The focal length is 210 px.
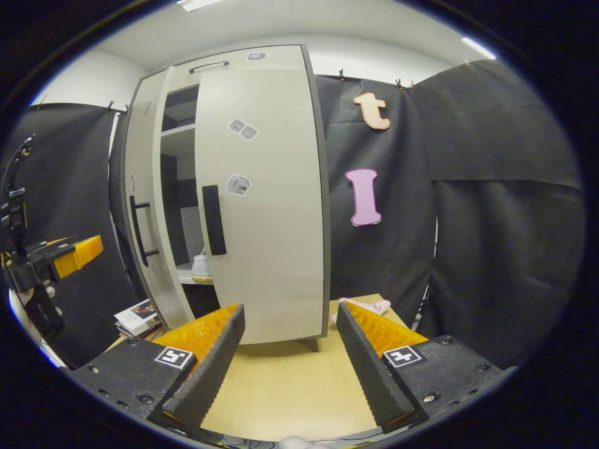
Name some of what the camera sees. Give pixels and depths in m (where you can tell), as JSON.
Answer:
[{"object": "wooden table", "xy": [284, 386]}, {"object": "white shoe", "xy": [200, 268], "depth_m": 0.441}, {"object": "tall pale shoe cabinet", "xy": [234, 58]}]

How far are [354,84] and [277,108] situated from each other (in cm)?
96.2

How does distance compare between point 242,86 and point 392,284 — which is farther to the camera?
point 392,284

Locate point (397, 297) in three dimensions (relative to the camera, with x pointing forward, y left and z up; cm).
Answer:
(109.4, -63.9, -52.3)

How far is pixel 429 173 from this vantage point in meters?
0.938

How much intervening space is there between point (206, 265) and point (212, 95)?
17.86 inches

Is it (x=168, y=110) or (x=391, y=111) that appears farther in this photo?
(x=391, y=111)

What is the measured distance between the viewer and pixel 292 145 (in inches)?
14.63

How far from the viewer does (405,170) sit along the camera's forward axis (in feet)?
3.123

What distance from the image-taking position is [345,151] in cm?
94.9

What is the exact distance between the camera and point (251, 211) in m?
0.378

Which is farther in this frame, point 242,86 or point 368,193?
point 368,193

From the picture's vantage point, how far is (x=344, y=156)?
95.5cm

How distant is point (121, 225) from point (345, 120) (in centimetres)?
141.2

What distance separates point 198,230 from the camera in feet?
2.339

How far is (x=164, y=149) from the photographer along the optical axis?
50.4 centimetres

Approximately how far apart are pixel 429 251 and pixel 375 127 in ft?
2.861

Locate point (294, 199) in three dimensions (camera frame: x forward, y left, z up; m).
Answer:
(0.391, 0.010, 0.057)
